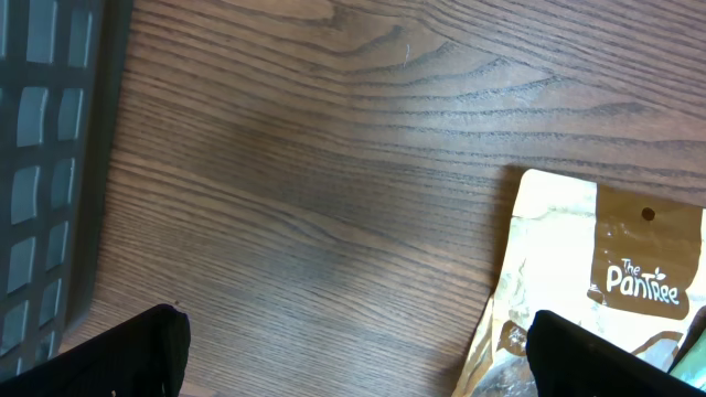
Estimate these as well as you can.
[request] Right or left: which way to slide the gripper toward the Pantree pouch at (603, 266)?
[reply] Right
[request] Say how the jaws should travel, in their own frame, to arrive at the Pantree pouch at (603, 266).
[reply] 136 mm to the right; 46 mm down; 87 mm forward
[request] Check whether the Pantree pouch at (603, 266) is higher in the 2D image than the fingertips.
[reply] Yes
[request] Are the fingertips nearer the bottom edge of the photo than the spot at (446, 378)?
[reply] No
